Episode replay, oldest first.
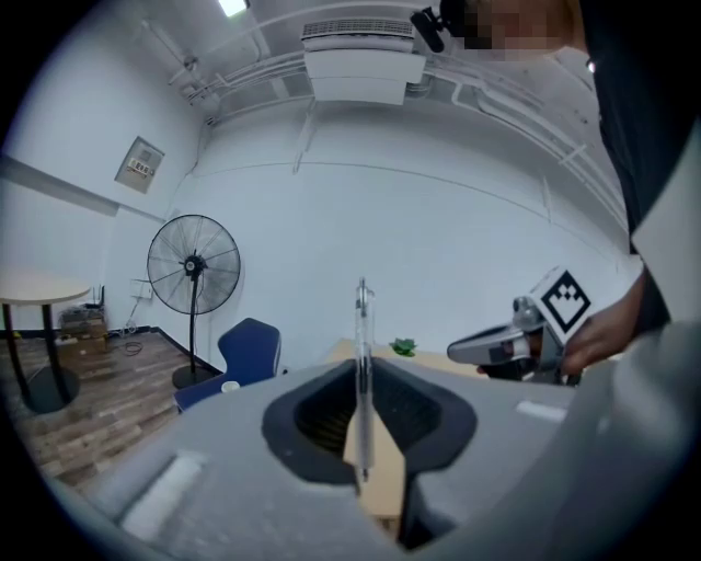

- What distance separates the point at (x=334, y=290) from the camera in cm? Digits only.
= 121
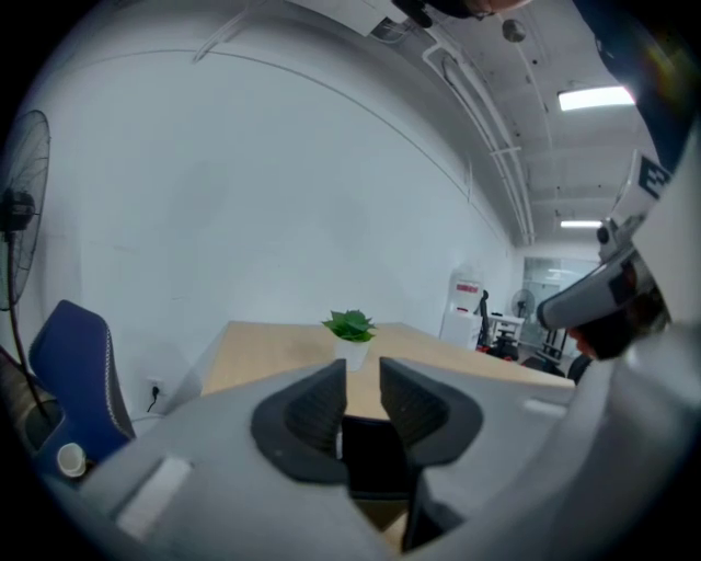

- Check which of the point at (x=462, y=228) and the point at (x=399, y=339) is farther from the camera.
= point at (x=462, y=228)
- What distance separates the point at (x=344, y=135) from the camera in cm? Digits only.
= 79
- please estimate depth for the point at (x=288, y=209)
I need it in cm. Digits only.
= 69
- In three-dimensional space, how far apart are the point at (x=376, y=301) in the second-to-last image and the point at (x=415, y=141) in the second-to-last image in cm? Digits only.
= 155
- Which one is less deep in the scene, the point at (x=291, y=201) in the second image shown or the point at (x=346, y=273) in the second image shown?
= point at (x=291, y=201) in the second image shown
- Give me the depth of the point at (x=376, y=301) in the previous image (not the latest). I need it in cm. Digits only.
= 118
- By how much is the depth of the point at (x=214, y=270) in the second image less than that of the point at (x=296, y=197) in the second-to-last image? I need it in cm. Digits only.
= 76
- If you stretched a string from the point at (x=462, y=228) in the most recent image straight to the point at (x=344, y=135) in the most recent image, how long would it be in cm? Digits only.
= 149
